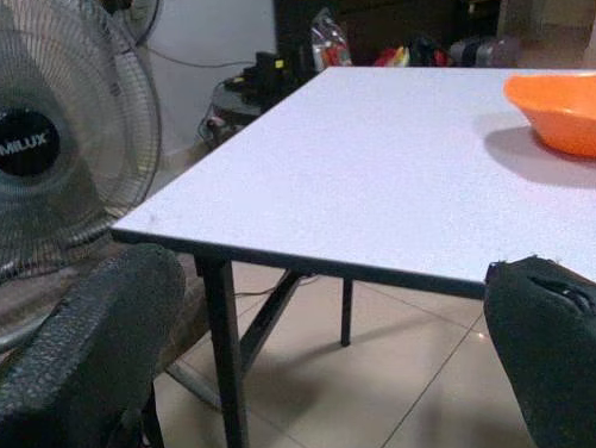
Would the point at (31, 86) be farther from the viewpoint than the point at (332, 223)? Reply YES or NO.
=> YES
The point at (44, 299) and the point at (332, 223): distance? [inches]
=> 21.2 in
depth from camera for the point at (527, 349)
[inches]
=> 3.3 in
How far away does the point at (48, 41) sit from the point where this was shot? [inches]
=> 27.1 in
